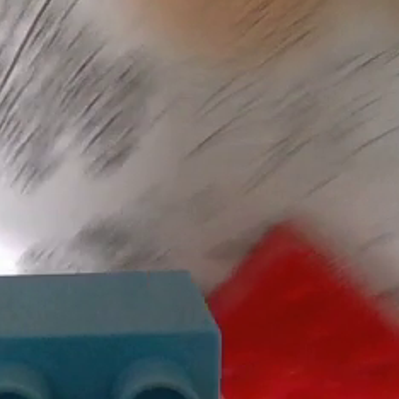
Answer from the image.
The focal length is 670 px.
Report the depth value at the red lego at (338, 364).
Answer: 14 centimeters
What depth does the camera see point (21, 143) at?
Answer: 13 centimeters
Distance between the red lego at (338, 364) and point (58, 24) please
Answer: 9 centimeters
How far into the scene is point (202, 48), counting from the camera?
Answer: 13 centimeters
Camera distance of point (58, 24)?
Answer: 13 centimeters
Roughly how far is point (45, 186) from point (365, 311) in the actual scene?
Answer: 7 centimeters
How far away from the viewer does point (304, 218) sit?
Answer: 13 centimeters
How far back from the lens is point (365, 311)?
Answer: 14 centimeters
